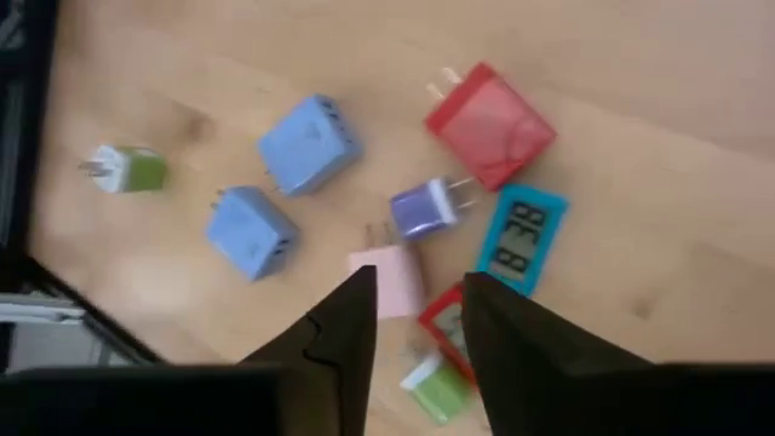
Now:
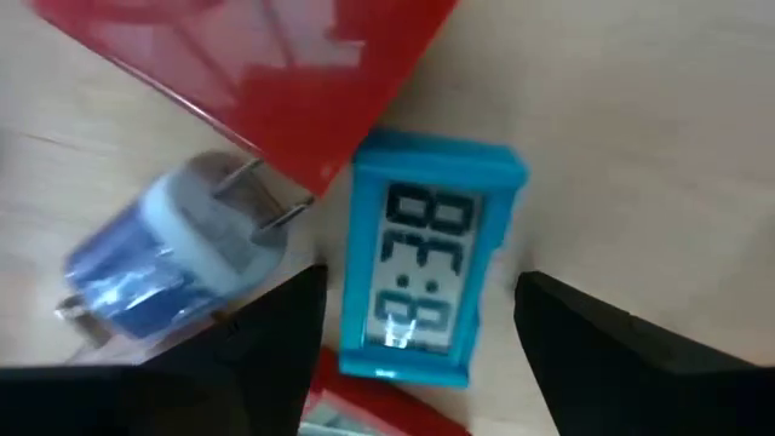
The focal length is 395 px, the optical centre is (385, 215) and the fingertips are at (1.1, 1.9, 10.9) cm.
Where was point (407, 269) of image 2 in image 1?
[513, 237]
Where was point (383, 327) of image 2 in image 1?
[496, 263]
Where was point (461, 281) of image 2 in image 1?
[536, 249]
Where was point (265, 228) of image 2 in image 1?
[460, 209]
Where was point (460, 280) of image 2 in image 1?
[535, 248]
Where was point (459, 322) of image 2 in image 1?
[531, 269]
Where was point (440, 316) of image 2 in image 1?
[523, 264]
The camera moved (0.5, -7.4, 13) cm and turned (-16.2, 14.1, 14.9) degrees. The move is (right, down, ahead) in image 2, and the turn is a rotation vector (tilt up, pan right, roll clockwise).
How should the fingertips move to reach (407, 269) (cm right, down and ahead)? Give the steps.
Match in image 1: (513, 237)
Lens distortion: small
Corrected for the turn = (513, 237) rotated by (16.2, -14.1, -14.9) degrees = (401, 105)
Disparity in y = 105 - 269 = -164 px
Pixels from centre = 105 - 215 = -110 px
Depth = (focal length * move down - pixels from centre * move ahead) / disparity = (395 * (-7.4) - (-110) * 13) / (-164) = (-2923 - (-1430)) / (-164) = -1493 / (-164) = 9.1 cm
Right of the camera = (x - centre x) * depth / focal length = (407 - 385) * 9.1 / 395 = 0.5 cm
Down from the camera = (y - centre y) * depth / focal length = (269 - 215) * 9.1 / 395 = 1.2 cm
Offset = (right, down, depth) - fingertips = (0.5, 1.2, 9.1) - (1.1, 1.9, 10.9) = (-0.6, -0.7, -1.8) cm
Between the fingers? maybe
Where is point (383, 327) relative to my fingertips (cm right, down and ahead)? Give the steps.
Match in image 1: (496, 263)
Lens distortion: small
Corrected for the turn = (496, 263) rotated by (16.2, -14.1, -14.9) degrees = (391, 134)
Disparity in y = 134 - 327 = -193 px
Pixels from centre = 134 - 215 = -81 px
Depth = (focal length * move down - pixels from centre * move ahead) / disparity = (395 * (-7.4) - (-81) * 13) / (-193) = (-2923 - (-1053)) / (-193) = -1870 / (-193) = 9.7 cm
Right of the camera = (x - centre x) * depth / focal length = (383 - 385) * 9.7 / 395 = 0.0 cm
Down from the camera = (y - centre y) * depth / focal length = (327 - 215) * 9.7 / 395 = 2.8 cm
Offset = (right, down, depth) - fingertips = (0.0, 2.8, 9.7) - (1.1, 1.9, 10.9) = (-1.1, 0.9, -1.2) cm
Between the fingers? yes
